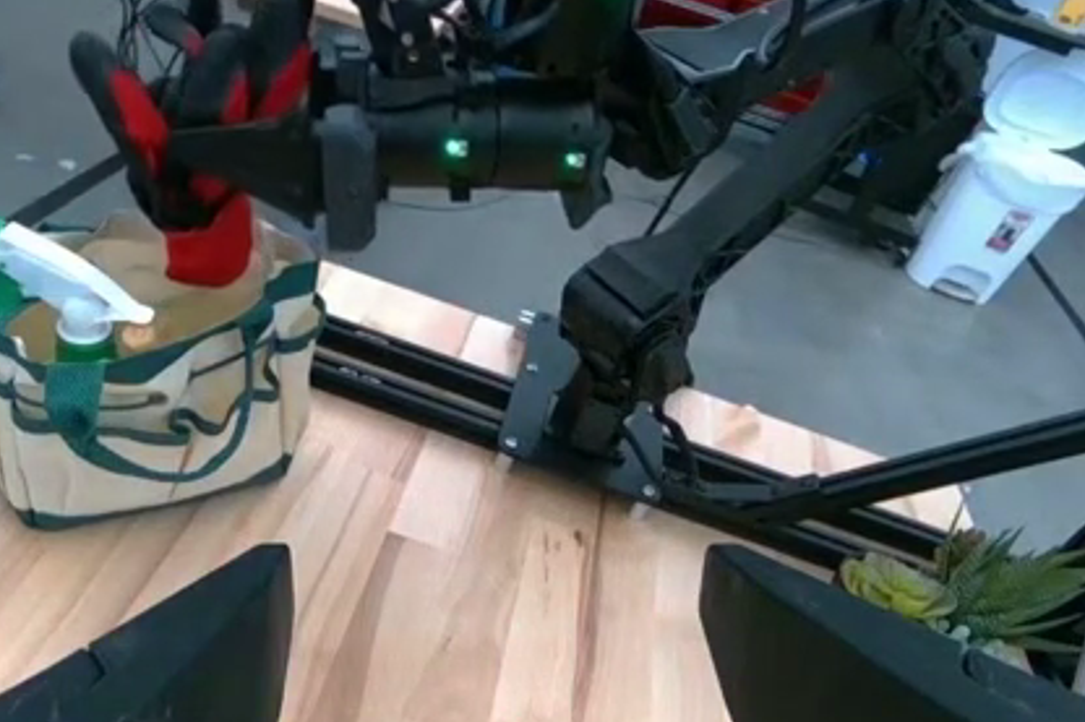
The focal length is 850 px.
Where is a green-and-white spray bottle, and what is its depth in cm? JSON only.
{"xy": [53, 277], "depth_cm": 41.8}
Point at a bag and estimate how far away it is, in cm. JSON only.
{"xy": [157, 426], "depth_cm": 44.3}
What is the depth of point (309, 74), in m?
0.414
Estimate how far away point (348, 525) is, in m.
0.558
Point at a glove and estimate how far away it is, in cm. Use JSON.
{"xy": [241, 84], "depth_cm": 38.9}
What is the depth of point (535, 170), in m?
0.412
